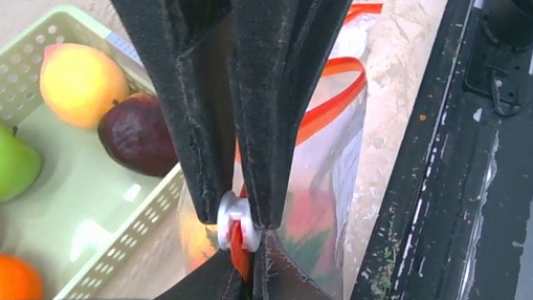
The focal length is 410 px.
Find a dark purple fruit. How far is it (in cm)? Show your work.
Pixel: (133, 134)
Edge pixels: (122, 101), (147, 175)
Apparent size = √((147 − 122)² + (175 − 101)²) = 78 px
Real size ≈ 7.0 cm
Depth = focal length × real size / apparent size = 410 × 7.0 / 78 = 36.8 cm
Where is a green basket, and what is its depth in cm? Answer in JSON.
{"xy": [89, 211], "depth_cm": 39.9}
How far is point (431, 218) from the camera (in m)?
0.416
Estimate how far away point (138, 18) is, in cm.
7.6
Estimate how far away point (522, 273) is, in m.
0.394
